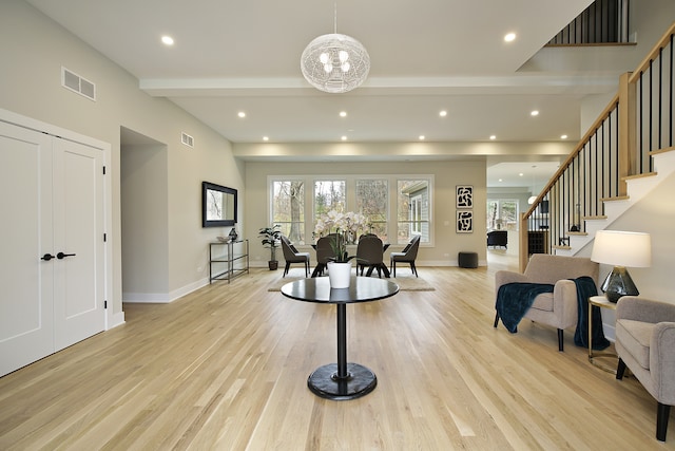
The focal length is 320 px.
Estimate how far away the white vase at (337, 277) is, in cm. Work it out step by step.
Opposite edges: (339, 262), (339, 289)
Actual size ≈ 20.3 cm
Size in pixels = 289 − 262 = 27 px
Distance = focal length × actual size ÷ size in pixels = 320 × 20.3 ÷ 27 = 240.6 cm
